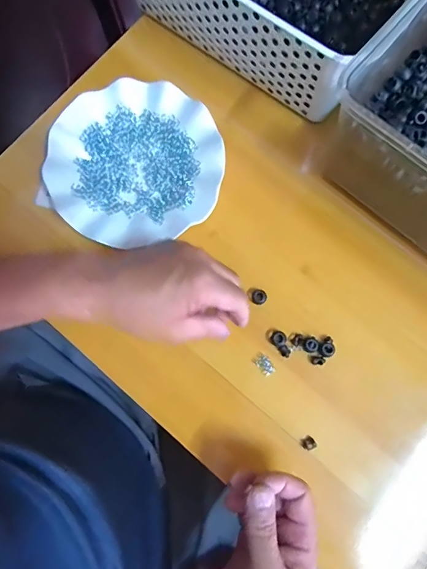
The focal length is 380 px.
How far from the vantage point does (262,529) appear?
0.278 metres

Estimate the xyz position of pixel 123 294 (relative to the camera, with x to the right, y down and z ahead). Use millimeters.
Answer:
(-68, 8, 286)

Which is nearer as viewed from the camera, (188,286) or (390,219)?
(188,286)

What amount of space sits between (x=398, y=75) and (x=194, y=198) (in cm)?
22.8

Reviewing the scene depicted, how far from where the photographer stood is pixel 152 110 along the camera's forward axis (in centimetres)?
42.1

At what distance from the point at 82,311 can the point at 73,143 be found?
217 millimetres

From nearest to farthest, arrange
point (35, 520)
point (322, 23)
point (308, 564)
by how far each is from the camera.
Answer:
point (35, 520), point (308, 564), point (322, 23)

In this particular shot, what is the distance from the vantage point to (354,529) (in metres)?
0.384

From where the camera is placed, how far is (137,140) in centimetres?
41.8

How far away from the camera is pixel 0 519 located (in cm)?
23.2

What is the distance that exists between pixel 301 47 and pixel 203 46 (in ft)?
0.480

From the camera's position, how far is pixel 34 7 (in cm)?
77.0

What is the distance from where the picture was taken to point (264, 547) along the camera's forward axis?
272mm

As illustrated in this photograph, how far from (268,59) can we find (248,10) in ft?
0.163

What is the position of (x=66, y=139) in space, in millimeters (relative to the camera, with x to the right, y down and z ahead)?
(-157, -155, 409)

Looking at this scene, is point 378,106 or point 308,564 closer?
point 308,564

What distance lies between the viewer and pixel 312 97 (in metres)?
0.385

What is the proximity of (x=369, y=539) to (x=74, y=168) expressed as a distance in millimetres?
480

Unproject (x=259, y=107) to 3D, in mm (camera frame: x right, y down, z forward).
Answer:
(53, -203, 438)

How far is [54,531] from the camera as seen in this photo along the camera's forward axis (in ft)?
0.864

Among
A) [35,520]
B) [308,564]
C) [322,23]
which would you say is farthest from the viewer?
[322,23]

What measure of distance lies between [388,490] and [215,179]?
1.188 feet

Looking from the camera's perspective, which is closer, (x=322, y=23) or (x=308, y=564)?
(x=308, y=564)
